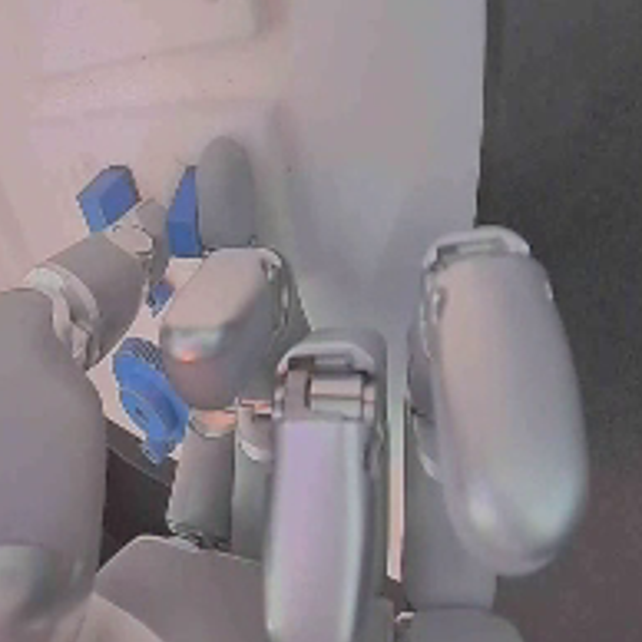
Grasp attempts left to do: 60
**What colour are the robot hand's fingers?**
The fingers are grey.

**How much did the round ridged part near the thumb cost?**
Can't tell from the photo

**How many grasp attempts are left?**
60 grasp attempts

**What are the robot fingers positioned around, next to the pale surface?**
Some blue parts

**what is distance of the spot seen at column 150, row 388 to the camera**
8.6 in.

